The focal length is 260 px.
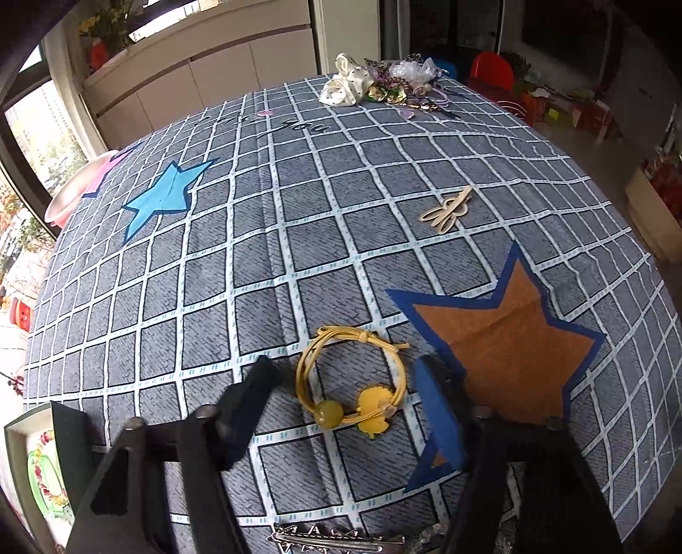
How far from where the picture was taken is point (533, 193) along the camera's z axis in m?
0.18

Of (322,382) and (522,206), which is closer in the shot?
(322,382)

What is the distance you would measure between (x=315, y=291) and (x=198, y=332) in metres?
0.07

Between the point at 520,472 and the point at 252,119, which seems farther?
the point at 252,119

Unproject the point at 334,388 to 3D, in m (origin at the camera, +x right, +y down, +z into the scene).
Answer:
(-0.005, 0.046, 0.119)

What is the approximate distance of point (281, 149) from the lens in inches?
8.92

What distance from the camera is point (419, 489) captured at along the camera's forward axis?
0.09 m

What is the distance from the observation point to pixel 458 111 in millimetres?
279

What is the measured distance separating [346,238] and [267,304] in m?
0.06

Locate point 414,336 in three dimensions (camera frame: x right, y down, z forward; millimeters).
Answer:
(36, 23, 130)

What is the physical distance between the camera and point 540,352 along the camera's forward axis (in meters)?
0.12

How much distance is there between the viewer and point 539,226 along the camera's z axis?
16.5cm

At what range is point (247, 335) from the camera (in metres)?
0.13

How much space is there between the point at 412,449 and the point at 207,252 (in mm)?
175

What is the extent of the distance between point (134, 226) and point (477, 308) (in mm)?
299

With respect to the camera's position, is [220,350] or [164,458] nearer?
[164,458]

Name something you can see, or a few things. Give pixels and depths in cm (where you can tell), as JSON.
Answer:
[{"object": "open jewelry box", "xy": [39, 469]}, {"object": "grey checked tablecloth", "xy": [264, 239], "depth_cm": 16.6}, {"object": "silver hair clip", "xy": [337, 543]}, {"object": "pale wooden hairpin", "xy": [448, 209], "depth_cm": 17.1}, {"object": "yellow cord bracelet", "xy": [352, 379]}, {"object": "orange star", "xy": [507, 350], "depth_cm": 12.2}]

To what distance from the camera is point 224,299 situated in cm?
14.6
